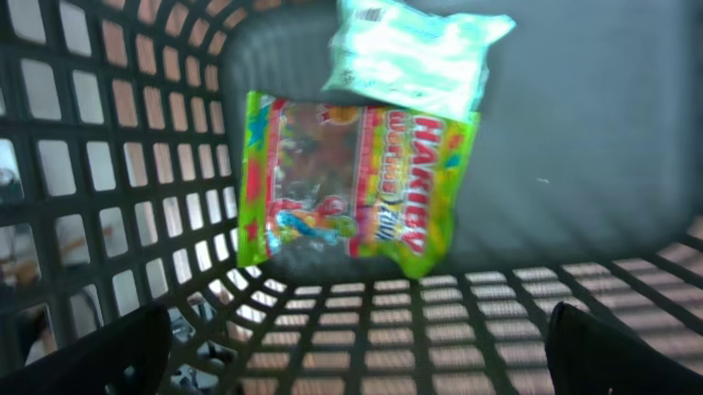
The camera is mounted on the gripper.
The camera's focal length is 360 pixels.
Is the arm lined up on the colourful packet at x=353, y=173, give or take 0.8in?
No
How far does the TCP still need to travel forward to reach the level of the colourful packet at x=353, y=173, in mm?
Approx. 192mm.
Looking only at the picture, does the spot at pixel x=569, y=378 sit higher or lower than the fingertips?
In the picture, the spot at pixel x=569, y=378 appears lower than the fingertips.
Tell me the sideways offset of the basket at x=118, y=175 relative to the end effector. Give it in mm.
My estimate is 135mm left.
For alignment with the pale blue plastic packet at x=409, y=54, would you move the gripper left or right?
Right!
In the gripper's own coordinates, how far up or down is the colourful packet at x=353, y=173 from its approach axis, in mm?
Move 34mm down.
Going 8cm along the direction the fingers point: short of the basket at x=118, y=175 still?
Yes
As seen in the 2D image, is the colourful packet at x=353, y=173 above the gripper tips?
Yes.
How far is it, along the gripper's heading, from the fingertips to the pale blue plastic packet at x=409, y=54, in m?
Estimated 0.225m.
